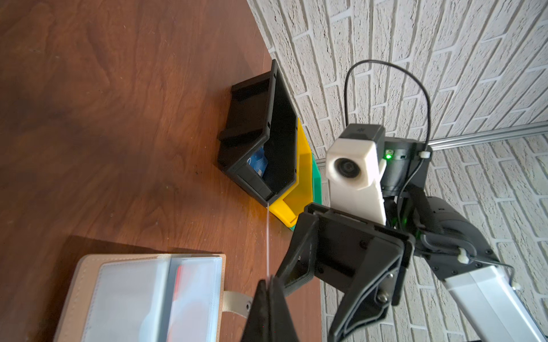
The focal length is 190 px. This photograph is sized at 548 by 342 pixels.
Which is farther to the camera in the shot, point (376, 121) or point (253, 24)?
point (376, 121)

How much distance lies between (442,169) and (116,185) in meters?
1.067

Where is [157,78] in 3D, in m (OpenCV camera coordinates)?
(-0.114, -0.091, 0.193)

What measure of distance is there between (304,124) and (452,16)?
1.563ft

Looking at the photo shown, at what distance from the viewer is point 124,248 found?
151 mm

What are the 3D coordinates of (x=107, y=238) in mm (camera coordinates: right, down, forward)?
(-120, 44, 142)

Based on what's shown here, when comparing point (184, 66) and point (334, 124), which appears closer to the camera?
point (184, 66)

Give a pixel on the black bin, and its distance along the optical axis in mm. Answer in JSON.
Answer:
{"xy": [251, 124], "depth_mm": 255}

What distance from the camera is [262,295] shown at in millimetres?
80

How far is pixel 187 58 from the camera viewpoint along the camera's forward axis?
0.234 metres

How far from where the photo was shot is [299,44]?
1.755ft

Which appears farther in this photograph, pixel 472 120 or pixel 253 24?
pixel 472 120

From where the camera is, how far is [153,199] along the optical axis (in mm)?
177

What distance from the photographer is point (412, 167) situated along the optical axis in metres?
0.261

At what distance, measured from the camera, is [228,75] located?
1.025 feet

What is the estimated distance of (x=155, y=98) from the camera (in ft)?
0.621

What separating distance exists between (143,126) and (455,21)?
72.0 cm

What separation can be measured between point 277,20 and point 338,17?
15.4 cm
